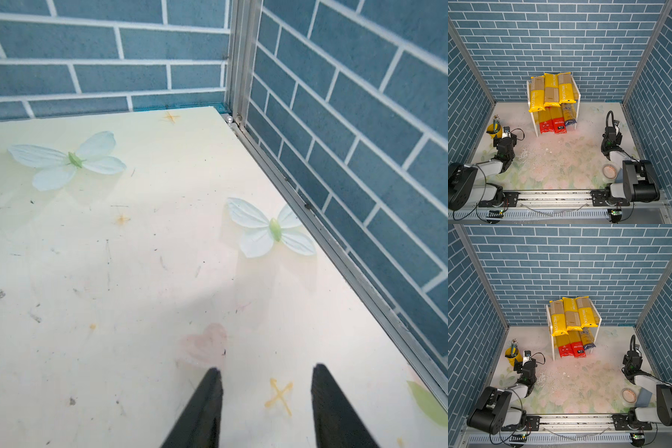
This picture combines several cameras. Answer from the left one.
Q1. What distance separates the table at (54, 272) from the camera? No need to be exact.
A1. The picture puts the table at (54, 272) at a depth of 24 centimetres.

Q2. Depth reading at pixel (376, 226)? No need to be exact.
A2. From the viewpoint of this photo, pixel (376, 226) is 28 centimetres away.

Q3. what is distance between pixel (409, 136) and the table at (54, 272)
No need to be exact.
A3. Straight-line distance, pixel (409, 136) to the table at (54, 272): 34 centimetres.

